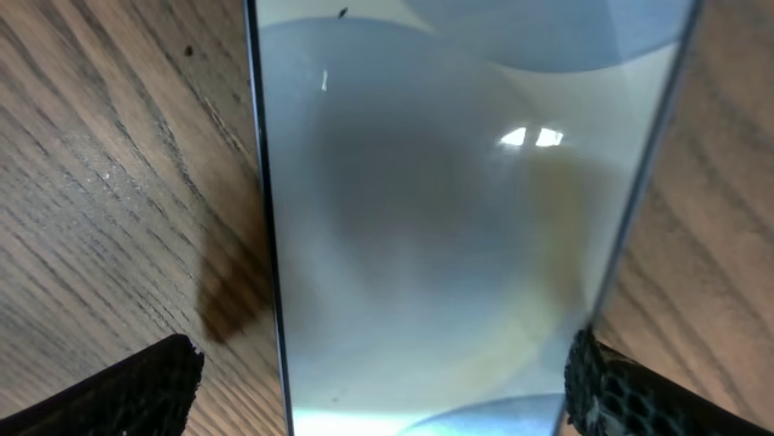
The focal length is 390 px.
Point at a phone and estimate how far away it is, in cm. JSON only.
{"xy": [461, 116], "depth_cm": 7.9}
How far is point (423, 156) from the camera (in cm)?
8.2
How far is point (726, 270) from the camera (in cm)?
9.8
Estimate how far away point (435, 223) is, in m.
0.09
